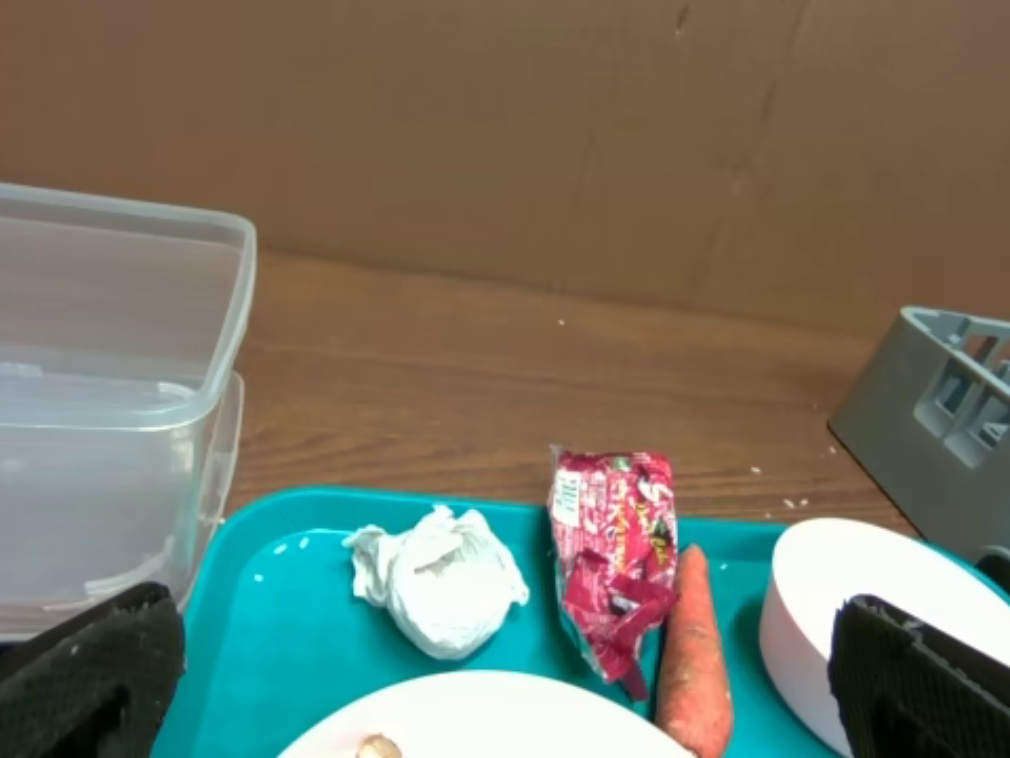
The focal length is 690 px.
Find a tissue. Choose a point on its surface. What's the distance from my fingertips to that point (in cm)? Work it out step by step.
Where the fingertips would meet: at (501, 622), depth: about 9.5 cm
Tissue: at (440, 586), depth: about 27.8 cm
Ahead = object depth - fingertip depth = 27.8 - 9.5 = 18.3 cm
Right of the fingertips: about -2.6 cm
Down from the fingertips: about 5.0 cm
Straight-line distance = sqrt(ahead^2 + right^2 + down^2) = sqrt(18.3^2 + (-2.6)^2 + 5.0^2) = 19.1 cm
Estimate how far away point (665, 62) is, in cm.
55.6
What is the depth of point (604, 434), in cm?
45.7
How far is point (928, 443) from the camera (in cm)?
43.3
